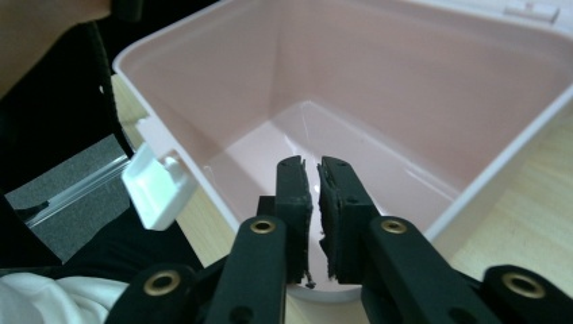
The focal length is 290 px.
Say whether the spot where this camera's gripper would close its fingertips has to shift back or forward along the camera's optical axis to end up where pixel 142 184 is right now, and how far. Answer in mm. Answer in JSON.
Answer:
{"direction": "forward", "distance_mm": 35}

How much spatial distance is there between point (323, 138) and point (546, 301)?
23.6 centimetres

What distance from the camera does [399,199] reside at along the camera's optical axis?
0.740 feet

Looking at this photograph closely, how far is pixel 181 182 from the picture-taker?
0.419 feet

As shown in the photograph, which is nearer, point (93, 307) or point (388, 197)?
point (388, 197)

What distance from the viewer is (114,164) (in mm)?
1345

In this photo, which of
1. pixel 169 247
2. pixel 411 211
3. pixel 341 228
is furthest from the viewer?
pixel 169 247

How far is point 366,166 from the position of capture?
9.87 inches

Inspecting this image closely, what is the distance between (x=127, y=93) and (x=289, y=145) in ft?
0.909

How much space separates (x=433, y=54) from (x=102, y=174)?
4.840ft

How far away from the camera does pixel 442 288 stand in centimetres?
5.1

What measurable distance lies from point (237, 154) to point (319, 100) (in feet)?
0.335

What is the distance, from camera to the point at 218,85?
0.253m

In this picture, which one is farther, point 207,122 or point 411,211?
point 207,122

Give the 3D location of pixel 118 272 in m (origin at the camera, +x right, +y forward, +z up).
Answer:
(-0.179, 0.312, -0.118)

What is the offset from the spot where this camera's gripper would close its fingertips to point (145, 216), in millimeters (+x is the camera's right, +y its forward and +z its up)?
(-73, 21, -19)

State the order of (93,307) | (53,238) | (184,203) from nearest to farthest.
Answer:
1. (184,203)
2. (93,307)
3. (53,238)

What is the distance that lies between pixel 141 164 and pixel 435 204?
0.652 ft

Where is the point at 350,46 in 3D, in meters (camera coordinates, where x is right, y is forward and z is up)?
(0.049, 0.224, 0.088)

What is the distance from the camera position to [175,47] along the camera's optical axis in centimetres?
21.6

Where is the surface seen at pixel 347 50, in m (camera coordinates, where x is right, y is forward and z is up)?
(0.048, 0.229, 0.087)

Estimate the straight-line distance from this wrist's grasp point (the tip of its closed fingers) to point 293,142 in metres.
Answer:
0.175

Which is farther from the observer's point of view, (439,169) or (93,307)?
(93,307)

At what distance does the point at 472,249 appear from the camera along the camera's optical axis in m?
0.195

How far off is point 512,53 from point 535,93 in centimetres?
2.2

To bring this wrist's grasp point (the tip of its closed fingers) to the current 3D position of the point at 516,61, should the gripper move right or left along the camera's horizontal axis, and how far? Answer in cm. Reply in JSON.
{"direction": "right", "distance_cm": 10.0}

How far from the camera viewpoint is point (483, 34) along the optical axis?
14.5 centimetres
